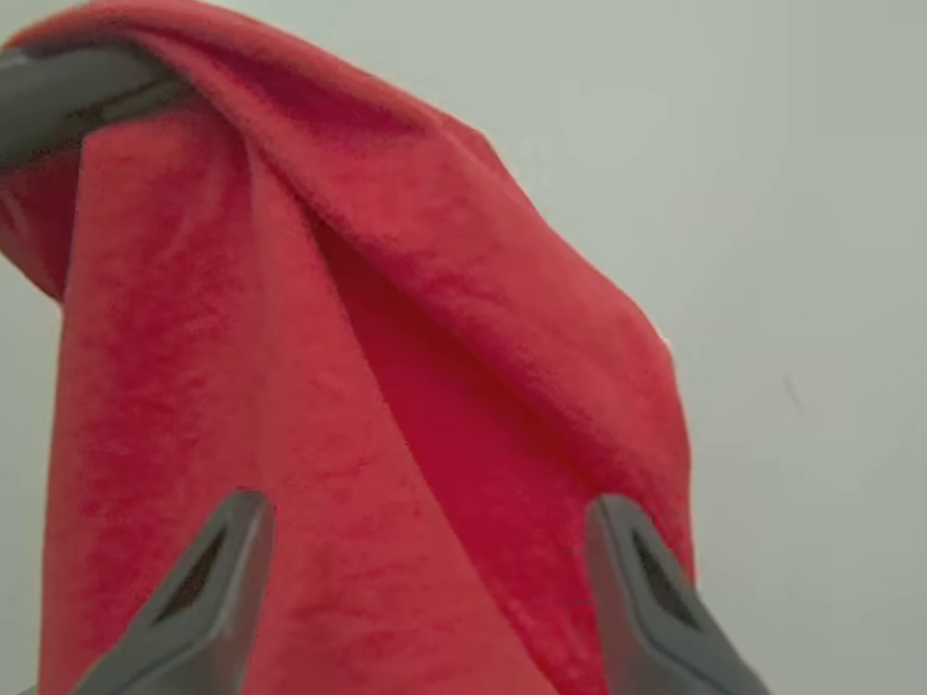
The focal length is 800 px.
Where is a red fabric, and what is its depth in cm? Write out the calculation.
Position in the image: (352, 344)
Opposite edges: (50, 503), (681, 426)
Span in the image = √((681 − 50)² + (503 − 426)²) = 636 px
Physical span ≈ 11.2 cm
Depth = focal length × physical span ÷ span in the image = 800 × 11.2 ÷ 636 = 14.1 cm
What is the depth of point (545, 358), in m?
0.13
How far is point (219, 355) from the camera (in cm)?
14.1
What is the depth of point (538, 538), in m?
0.14
